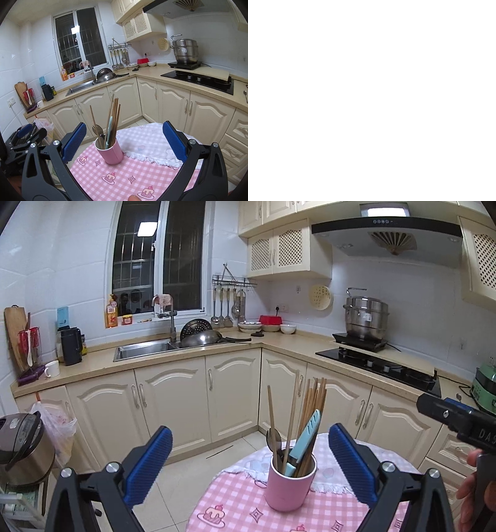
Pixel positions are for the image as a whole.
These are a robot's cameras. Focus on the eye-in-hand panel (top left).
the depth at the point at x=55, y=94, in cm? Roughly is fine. 127 centimetres.
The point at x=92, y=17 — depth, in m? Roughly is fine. The camera is 1.29 metres from the point at x=92, y=17.
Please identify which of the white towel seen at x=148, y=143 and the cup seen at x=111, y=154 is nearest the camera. Should be the cup.
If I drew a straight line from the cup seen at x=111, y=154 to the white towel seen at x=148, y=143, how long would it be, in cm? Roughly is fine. It comes to 17 centimetres.
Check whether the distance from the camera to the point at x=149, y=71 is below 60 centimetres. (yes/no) no
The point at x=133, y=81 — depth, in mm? Roughly 1300 millimetres.
